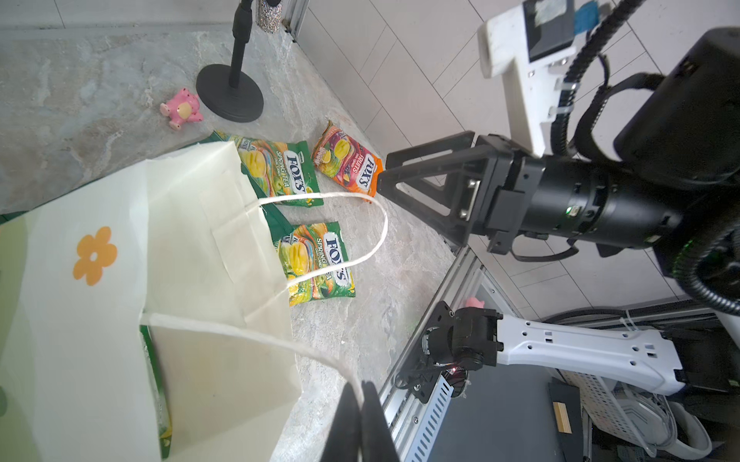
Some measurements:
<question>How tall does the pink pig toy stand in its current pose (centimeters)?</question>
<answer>3.8</answer>
